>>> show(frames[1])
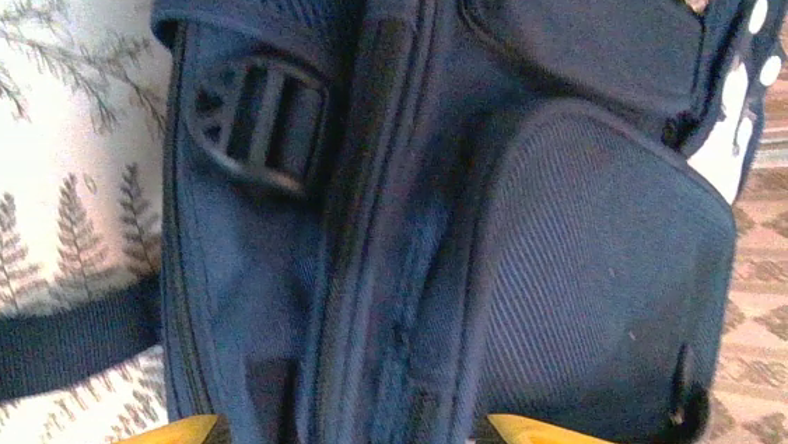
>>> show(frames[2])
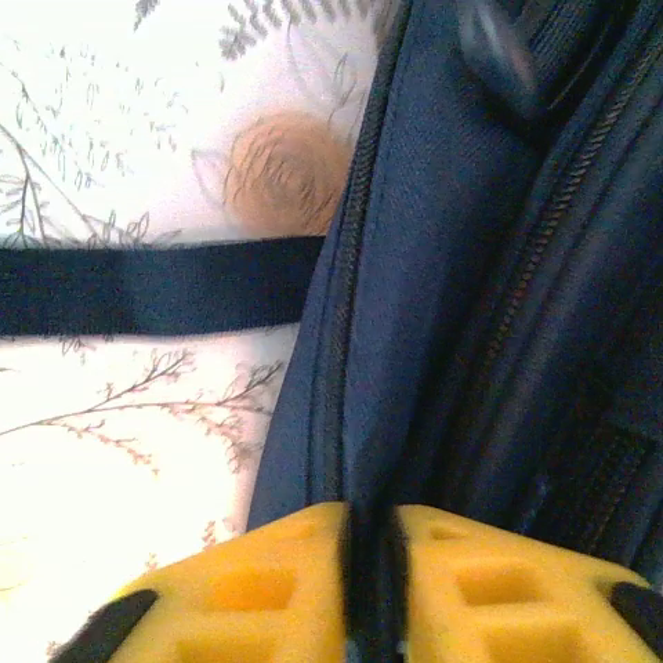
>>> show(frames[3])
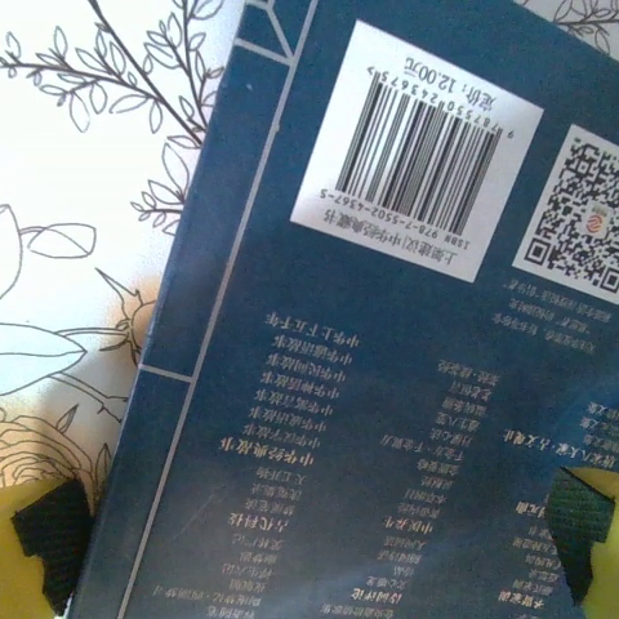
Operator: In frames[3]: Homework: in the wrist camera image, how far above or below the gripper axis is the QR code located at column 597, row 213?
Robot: Up 4.7 centimetres
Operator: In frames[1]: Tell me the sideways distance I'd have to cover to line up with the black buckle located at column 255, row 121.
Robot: Left 2.3 centimetres
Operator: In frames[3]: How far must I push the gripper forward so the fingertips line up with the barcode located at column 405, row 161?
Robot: 1.7 centimetres
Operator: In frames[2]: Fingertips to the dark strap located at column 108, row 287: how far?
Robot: 9.6 centimetres
